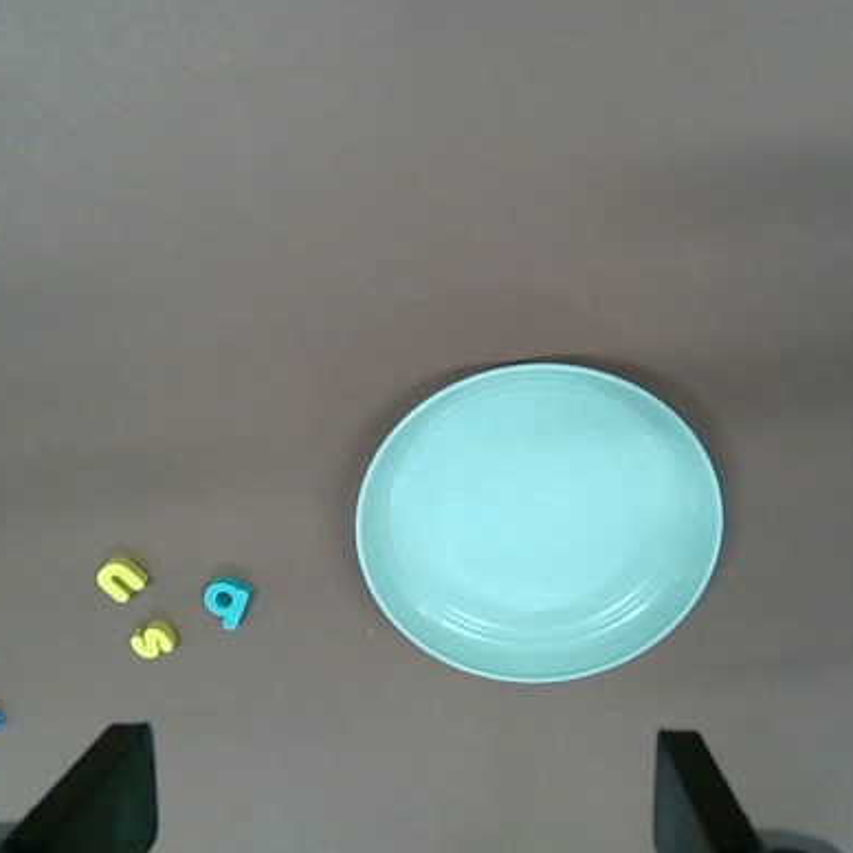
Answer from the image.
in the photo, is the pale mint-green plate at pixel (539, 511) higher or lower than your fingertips higher
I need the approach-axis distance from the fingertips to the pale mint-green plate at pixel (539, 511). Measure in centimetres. 31.5 centimetres
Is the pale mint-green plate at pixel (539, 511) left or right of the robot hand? right
